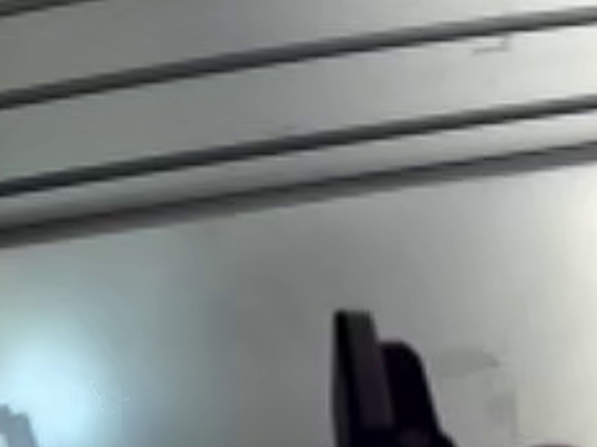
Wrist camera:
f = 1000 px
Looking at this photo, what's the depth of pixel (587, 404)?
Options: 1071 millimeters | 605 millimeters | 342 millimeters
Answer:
605 millimeters
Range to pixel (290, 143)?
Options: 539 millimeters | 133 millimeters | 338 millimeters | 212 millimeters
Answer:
539 millimeters
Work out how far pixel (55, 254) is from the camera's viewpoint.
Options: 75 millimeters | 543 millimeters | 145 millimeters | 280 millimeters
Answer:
543 millimeters
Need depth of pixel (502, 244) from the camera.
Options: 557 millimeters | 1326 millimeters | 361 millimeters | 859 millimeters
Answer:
557 millimeters
